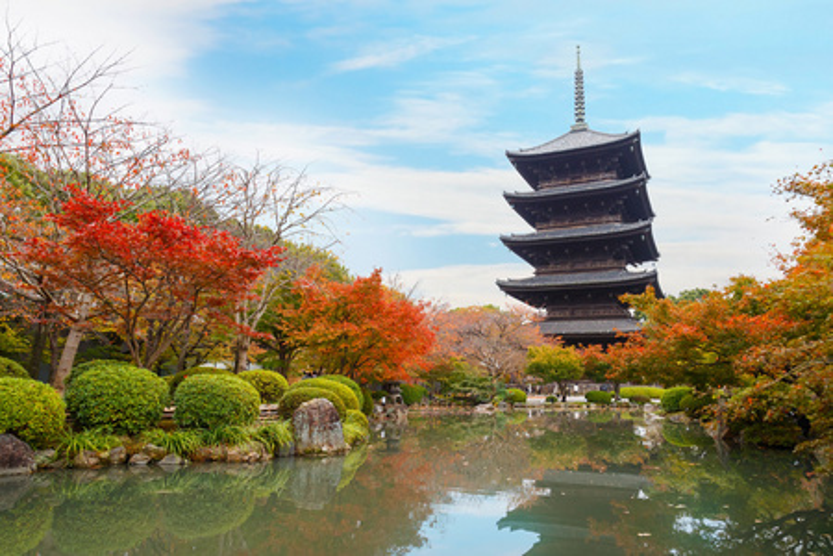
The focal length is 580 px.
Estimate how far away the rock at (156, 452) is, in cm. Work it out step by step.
Edges: (142, 452), (168, 452)
Real size ~ 38.4 cm
Size in pixels = 168 - 142 = 26 px
Distance from the camera = focal length * real size / size in pixels = 580 * 38.4 / 26 = 856.6 cm
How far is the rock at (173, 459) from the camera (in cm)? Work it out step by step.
Edges: (158, 461), (185, 461)
Real size ~ 39.9 cm
Size in pixels = 185 - 158 = 27 px
Distance from the camera = focal length * real size / size in pixels = 580 * 39.9 / 27 = 857.1 cm
